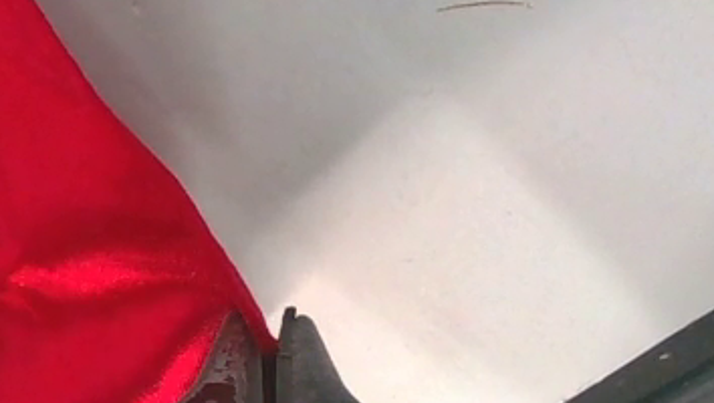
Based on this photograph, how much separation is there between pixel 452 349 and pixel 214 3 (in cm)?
8.8

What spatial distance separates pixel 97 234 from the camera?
177mm

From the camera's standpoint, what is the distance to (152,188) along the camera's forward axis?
174 mm

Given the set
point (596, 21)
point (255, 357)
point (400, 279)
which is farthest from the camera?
point (400, 279)

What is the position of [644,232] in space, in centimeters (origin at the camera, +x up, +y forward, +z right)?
(-0.6, 17.2, 5.5)

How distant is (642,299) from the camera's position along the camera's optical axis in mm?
180

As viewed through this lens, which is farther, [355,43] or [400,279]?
[400,279]

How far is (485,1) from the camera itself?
0.503 feet

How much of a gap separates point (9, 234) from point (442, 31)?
9.8 cm

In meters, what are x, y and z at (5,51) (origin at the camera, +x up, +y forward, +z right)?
(0.029, 0.162, -0.067)

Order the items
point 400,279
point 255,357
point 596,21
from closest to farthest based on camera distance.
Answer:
point 255,357, point 596,21, point 400,279

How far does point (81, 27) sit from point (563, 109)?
90 mm

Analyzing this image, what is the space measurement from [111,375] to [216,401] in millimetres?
96

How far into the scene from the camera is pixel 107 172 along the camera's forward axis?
17.2cm

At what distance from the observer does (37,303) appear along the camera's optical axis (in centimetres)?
18.5

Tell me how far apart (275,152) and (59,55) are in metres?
0.045

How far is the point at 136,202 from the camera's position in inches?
6.88

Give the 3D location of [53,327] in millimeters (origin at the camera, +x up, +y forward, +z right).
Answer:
(-28, 188, -68)

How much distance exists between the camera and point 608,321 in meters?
0.183

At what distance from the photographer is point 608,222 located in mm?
172

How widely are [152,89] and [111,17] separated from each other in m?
0.015

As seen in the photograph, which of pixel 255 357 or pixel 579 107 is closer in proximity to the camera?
pixel 255 357

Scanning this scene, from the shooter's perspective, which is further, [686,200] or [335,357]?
[335,357]
